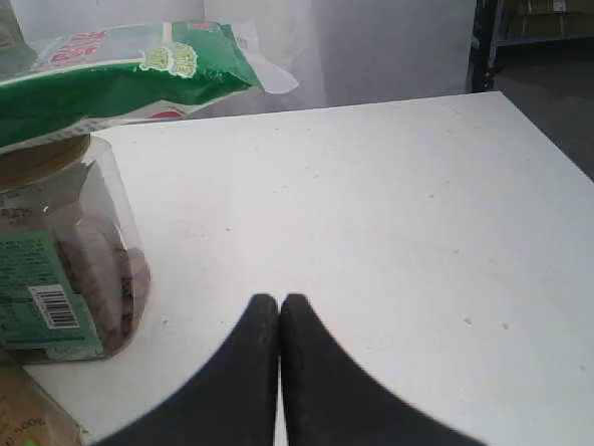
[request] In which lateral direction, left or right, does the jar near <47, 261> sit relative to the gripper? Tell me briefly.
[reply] Confirmed: left.
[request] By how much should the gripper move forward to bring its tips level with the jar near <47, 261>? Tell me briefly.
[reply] The jar near <47, 261>: 16.8 cm.
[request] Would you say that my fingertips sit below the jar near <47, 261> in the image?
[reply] Yes.
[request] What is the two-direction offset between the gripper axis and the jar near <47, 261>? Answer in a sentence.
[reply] It's 13.3 cm to the left and 5.2 cm down.
